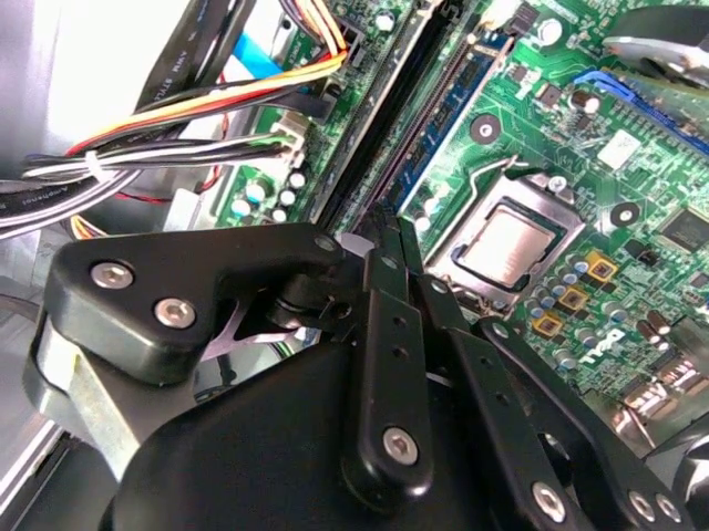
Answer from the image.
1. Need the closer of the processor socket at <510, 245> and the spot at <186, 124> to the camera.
the spot at <186, 124>
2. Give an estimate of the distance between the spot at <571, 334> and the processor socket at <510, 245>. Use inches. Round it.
3 in
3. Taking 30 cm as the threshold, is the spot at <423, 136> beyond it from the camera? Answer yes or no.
no
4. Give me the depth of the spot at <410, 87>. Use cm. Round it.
16 cm
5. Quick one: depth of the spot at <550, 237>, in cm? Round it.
19 cm
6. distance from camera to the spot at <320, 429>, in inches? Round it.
3 in
